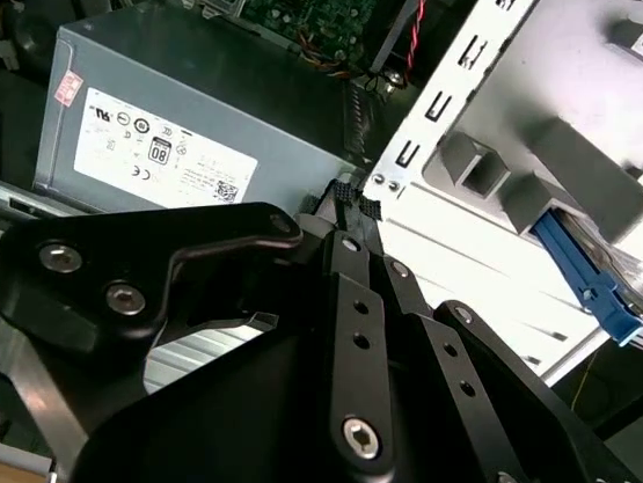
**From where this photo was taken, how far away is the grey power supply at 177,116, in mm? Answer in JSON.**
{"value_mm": 197}

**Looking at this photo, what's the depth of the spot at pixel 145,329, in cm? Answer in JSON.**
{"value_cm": 6.9}

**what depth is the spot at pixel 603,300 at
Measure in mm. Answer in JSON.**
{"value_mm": 268}

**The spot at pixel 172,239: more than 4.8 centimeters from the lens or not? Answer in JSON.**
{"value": true}

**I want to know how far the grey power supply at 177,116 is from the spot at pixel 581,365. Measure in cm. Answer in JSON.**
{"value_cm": 178.1}

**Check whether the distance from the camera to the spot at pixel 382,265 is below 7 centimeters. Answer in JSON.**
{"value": false}

